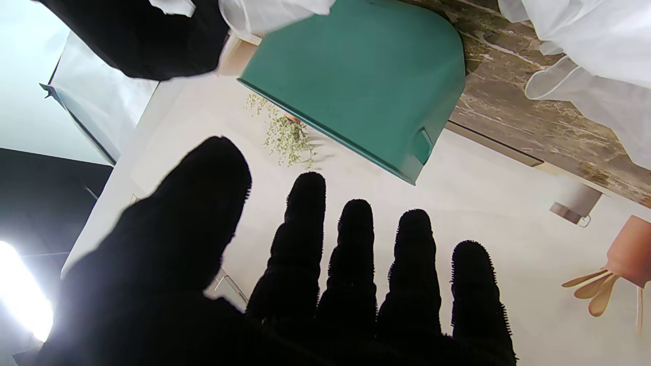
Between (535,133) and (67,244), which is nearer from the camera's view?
(535,133)

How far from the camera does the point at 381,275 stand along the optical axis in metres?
0.618

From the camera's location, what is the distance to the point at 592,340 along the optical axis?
0.452 m

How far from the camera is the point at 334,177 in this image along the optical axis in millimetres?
708

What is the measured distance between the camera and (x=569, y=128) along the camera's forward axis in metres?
0.319

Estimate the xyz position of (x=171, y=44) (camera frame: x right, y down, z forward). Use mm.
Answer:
(-110, -99, 192)

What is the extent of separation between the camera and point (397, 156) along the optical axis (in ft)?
0.877

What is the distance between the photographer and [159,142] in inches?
40.50

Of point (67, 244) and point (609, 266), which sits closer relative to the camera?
point (609, 266)

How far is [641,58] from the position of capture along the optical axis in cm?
12.9

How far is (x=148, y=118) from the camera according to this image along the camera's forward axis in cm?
108.7

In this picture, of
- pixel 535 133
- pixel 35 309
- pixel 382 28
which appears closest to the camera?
pixel 382 28

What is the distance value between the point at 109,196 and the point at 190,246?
1.359 m

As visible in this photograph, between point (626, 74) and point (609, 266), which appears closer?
point (626, 74)

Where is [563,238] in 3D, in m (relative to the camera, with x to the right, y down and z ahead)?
(0.420, 0.091, 0.494)

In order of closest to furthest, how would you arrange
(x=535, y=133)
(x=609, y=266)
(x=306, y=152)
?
(x=535, y=133)
(x=609, y=266)
(x=306, y=152)

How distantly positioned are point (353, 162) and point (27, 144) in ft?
9.954

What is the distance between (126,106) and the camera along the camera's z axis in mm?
1749

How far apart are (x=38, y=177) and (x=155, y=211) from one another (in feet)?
11.436

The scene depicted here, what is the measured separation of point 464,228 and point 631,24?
0.483m

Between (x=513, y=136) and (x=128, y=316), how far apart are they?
509 millimetres

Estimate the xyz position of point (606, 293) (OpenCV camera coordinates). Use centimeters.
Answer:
(46.4, 17.8, 45.7)

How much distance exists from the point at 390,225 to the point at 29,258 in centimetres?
315.9
